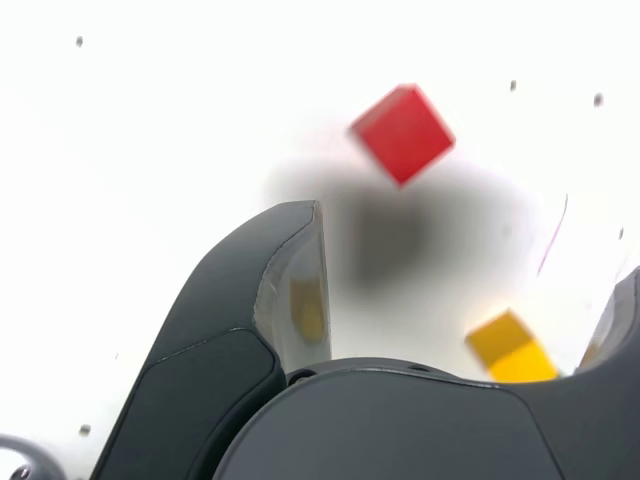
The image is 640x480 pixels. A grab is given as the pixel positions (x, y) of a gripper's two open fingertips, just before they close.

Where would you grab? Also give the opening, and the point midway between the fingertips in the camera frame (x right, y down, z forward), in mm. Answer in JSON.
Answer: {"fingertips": [[355, 165], [438, 99]], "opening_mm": 63, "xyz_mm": [49, -67, 243]}

